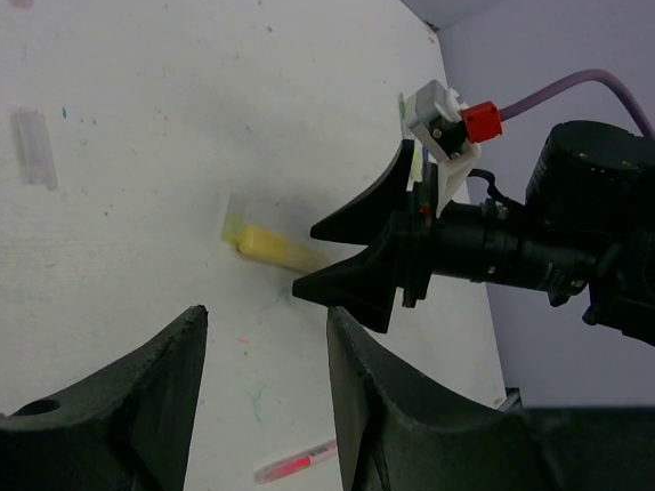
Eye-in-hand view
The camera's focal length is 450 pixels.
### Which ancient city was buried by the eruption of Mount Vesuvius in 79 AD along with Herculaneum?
Pompeii

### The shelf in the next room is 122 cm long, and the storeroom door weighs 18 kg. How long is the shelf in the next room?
122 cm

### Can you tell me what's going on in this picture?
A black robot arm with a pointed two-finger gripper reaches toward a yellow cylindrical object on a marked white table, with another gripper's dark fingers in the foreground.

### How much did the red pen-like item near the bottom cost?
I can't tell its price from the photo.

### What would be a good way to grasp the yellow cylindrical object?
Gently, around its middle

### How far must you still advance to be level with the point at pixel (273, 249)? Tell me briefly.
The point at pixel (273, 249): 0.150 m.

